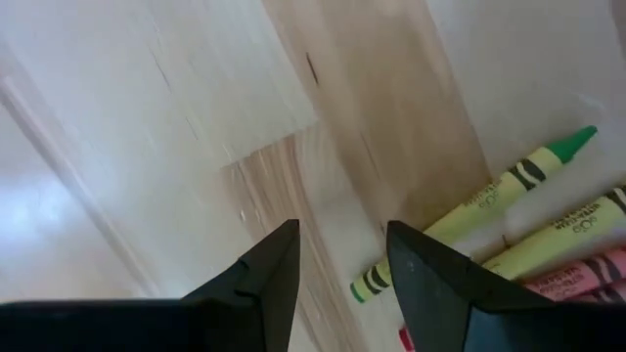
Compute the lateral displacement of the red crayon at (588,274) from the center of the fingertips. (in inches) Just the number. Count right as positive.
+3.1

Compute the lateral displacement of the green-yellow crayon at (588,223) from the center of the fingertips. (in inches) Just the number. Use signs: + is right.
+3.1

